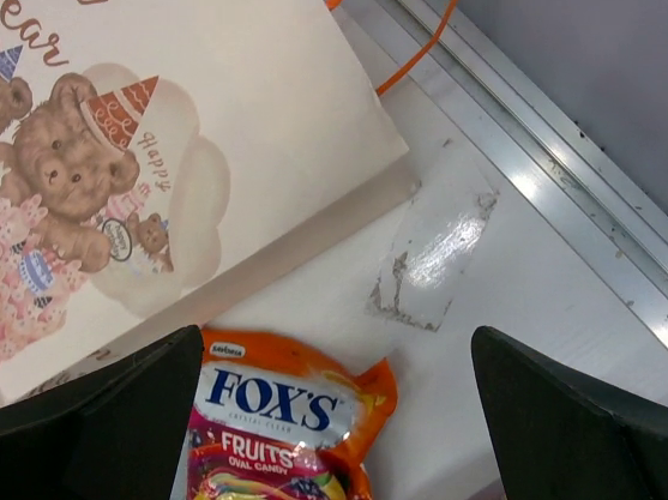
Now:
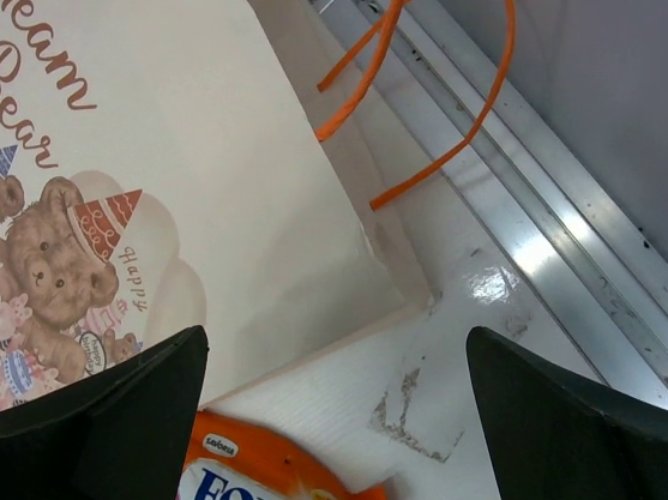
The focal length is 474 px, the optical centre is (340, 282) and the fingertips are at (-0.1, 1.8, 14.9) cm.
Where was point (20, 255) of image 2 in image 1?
[30, 157]
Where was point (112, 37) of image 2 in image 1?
out of view
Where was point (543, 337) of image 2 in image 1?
[512, 208]
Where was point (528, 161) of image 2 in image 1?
[484, 67]
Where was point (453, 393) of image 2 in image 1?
[440, 269]
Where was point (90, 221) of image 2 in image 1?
[105, 113]
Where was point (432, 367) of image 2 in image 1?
[418, 249]
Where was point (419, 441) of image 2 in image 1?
[412, 317]
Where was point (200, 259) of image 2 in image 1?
[221, 134]
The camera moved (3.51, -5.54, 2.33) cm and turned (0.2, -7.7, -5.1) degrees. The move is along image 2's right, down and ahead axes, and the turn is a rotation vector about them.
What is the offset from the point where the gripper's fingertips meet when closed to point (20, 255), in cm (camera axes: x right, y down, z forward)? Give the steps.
In image 1: (30, 157)
Lens distortion: small
Without the rotation = (30, 157) rotated by (-0.2, 7.7, 5.1) degrees = (125, 145)
Parallax in y = 145 - 255 = -110 px
Pixels from centre = 145 - 282 = -137 px
Depth = (focal length * move down - pixels from centre * move ahead) / parallax = (474 * (-5.54) - (-137) * 2.33) / (-110) = (-2625.96 - (-319.21)) / (-110) = -2306.75 / (-110) = 21.0 cm
Right of the camera: about -14.4 cm
Down from the camera: about -1.2 cm
From the fingertips = (right, down, depth) - fingertips = (-14.4, -1.2, 21.0) - (-0.1, 1.8, 14.9) = (-14.3, -3.0, 6.1) cm
Between the fingers? no
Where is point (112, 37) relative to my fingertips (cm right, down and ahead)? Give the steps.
In image 1: out of view, so can't triangulate
Estimated depth: about 17.4 cm
Right of the camera: about -8.5 cm
Down from the camera: about -9.1 cm
From the fingertips = (right, down, depth) - fingertips = (-8.5, -9.1, 17.4) - (-0.1, 1.8, 14.9) = (-8.4, -10.9, 2.5) cm
Between the fingers? no
